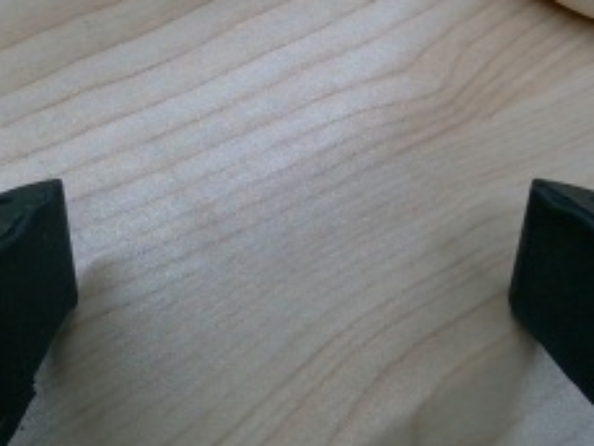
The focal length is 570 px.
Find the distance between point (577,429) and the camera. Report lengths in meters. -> 0.097m.
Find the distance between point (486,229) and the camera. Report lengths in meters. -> 0.111m.
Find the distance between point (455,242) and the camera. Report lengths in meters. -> 0.110m.
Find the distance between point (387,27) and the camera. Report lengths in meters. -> 0.131m.
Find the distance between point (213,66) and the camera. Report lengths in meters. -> 0.123m.
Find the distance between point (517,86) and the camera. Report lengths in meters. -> 0.126m.
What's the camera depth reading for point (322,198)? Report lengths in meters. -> 0.111m.
